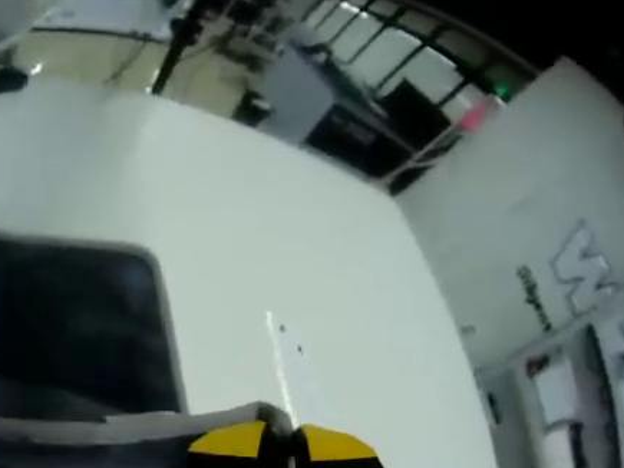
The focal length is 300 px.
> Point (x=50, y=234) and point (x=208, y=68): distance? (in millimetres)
3064
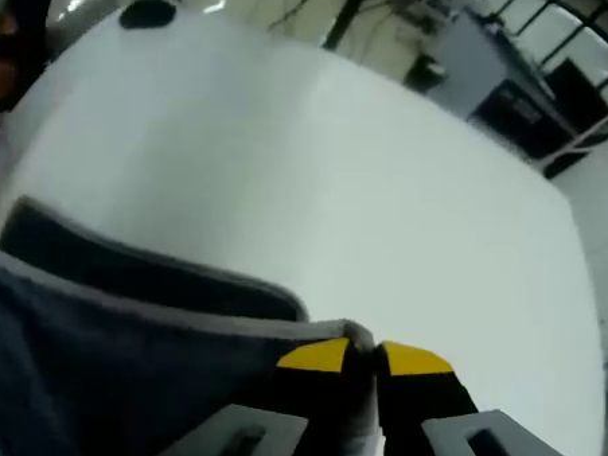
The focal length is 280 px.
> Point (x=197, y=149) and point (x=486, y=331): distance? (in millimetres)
379
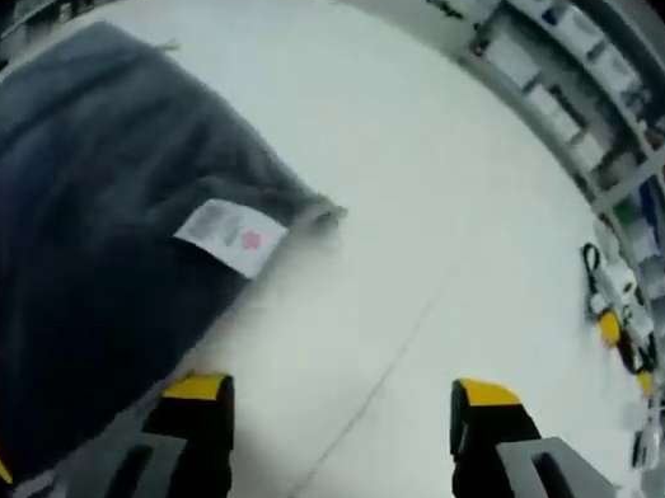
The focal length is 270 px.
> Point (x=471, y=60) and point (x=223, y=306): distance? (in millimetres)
2010
